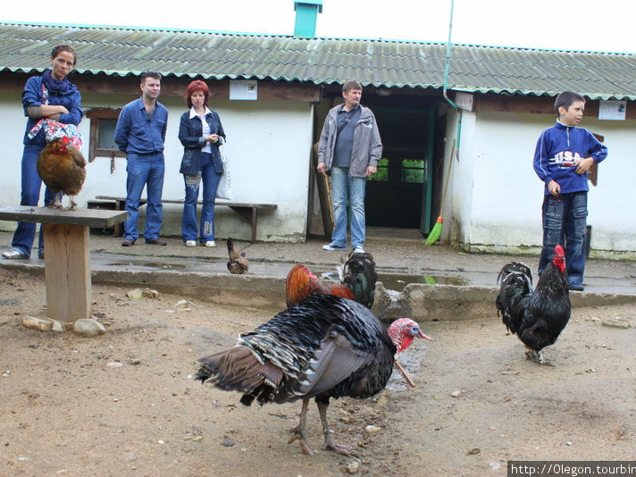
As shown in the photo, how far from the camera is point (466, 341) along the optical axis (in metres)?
6.53

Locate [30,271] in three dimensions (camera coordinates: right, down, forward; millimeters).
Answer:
(-3000, 341, 6827)

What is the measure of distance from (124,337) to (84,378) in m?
0.84

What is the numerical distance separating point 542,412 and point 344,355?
164 cm

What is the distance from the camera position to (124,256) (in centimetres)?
850

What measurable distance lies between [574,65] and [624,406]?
33.9 ft

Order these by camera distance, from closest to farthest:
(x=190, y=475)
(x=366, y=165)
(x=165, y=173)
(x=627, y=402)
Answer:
(x=190, y=475), (x=627, y=402), (x=366, y=165), (x=165, y=173)

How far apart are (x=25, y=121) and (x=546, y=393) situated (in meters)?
9.93

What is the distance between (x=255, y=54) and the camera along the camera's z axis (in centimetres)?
1257

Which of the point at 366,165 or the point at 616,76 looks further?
the point at 616,76

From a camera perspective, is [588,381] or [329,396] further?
[588,381]

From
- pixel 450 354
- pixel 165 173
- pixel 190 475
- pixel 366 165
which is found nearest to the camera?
pixel 190 475

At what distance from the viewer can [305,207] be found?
11358 mm

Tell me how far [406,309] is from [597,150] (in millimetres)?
2652

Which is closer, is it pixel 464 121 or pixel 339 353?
pixel 339 353

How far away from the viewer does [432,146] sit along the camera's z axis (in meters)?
14.2

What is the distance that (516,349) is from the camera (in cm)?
598

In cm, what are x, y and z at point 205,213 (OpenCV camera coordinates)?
(-170, -37, 986)

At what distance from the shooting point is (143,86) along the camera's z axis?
347 inches

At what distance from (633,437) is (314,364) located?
6.56 feet

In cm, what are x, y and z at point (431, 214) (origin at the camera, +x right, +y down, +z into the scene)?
(240, -50, 1388)

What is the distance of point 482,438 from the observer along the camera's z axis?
4.23 metres

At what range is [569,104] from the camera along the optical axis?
6.85 m
